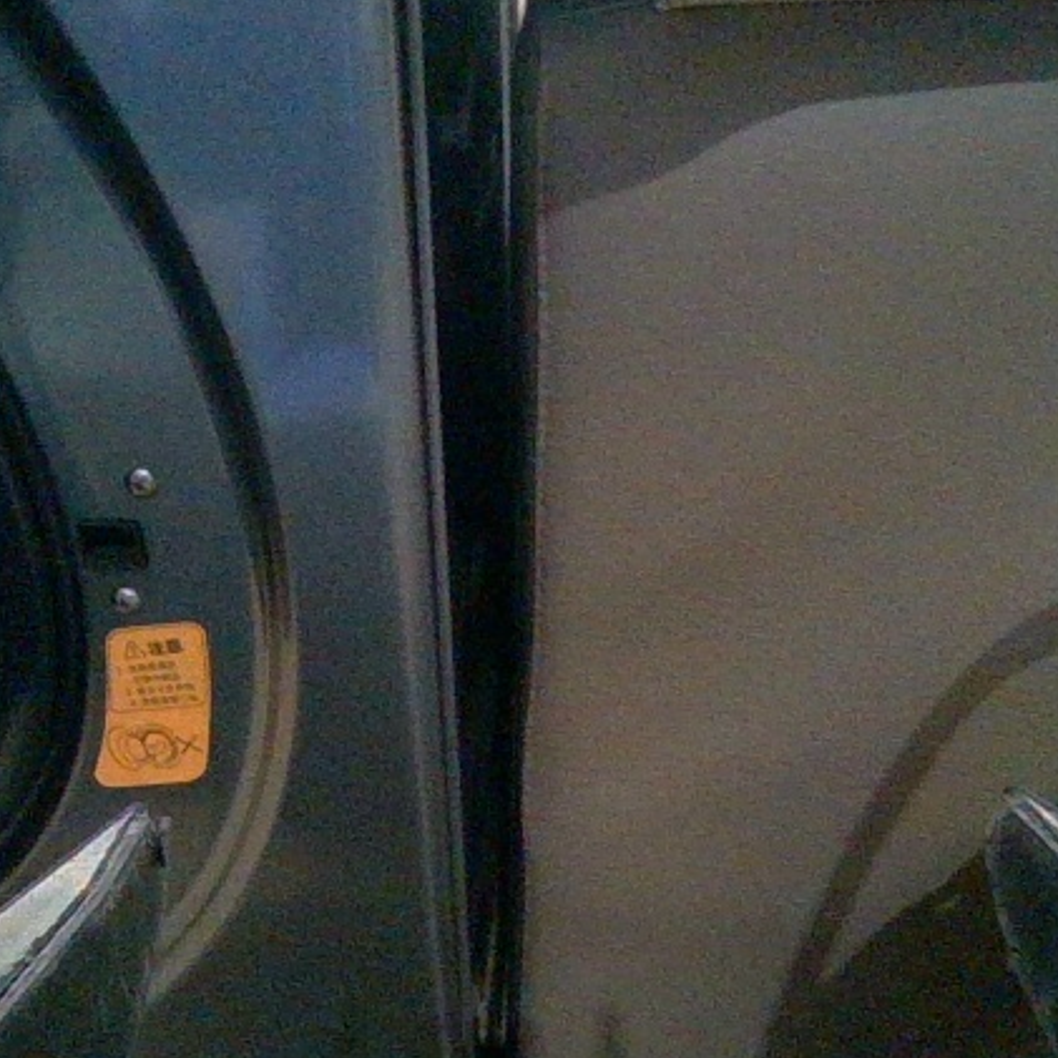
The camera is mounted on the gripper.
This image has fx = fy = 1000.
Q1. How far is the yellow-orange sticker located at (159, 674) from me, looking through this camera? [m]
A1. 0.30m or so.

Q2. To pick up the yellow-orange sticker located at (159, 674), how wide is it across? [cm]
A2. 3cm wide.

